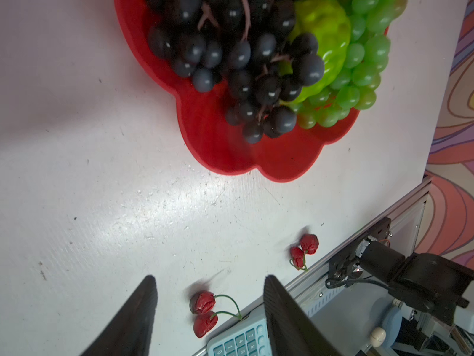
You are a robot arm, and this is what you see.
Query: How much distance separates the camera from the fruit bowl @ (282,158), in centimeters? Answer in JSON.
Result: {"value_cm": 20.3}
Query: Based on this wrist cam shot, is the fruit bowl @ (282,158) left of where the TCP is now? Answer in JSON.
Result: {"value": false}
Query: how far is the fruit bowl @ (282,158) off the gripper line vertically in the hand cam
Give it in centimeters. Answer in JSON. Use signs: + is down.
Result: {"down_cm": -1.1}
